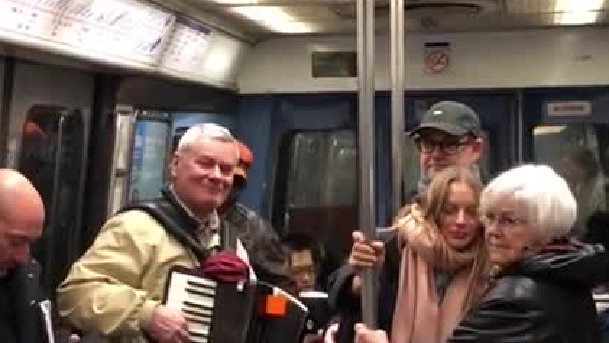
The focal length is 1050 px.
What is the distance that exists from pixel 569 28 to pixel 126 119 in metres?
2.80

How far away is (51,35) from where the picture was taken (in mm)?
4063

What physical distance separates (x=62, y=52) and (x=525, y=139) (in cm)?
347

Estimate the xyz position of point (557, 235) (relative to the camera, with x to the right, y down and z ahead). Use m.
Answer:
(0.61, 0.15, 2.57)

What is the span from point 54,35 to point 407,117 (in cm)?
318

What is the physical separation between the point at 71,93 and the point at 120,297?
2.01 m

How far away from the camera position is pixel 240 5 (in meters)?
5.37

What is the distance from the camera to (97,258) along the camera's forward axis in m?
3.24

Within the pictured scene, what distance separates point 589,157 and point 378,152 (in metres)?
1.31

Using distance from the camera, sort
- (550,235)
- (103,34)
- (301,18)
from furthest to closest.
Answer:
(301,18)
(103,34)
(550,235)

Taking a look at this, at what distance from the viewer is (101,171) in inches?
205

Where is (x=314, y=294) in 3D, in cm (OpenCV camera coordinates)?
(4, 53, 450)

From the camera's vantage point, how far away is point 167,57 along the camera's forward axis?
5301 mm

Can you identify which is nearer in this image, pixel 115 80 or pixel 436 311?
pixel 436 311

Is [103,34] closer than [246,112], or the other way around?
[103,34]

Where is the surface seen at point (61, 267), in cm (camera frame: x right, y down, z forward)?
(-118, 46, 505)

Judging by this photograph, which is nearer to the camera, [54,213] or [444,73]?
[54,213]

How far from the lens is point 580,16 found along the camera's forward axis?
237 inches

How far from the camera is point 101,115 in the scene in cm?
516

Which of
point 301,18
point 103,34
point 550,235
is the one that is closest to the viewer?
point 550,235

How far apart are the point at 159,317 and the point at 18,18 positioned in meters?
1.34

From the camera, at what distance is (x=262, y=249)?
4.06 metres

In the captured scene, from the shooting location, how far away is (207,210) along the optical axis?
346 centimetres
